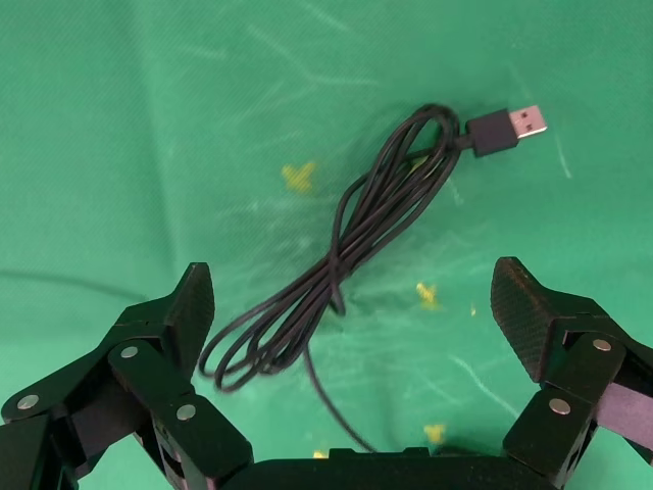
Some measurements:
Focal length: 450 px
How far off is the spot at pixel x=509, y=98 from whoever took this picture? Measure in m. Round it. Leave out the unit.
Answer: 0.20
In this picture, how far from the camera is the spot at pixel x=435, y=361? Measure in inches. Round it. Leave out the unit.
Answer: 9
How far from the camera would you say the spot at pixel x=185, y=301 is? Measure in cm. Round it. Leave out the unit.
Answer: 12
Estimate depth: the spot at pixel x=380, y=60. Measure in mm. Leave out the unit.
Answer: 189
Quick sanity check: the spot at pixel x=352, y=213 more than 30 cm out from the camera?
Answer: nope
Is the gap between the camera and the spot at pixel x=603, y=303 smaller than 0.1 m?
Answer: nope
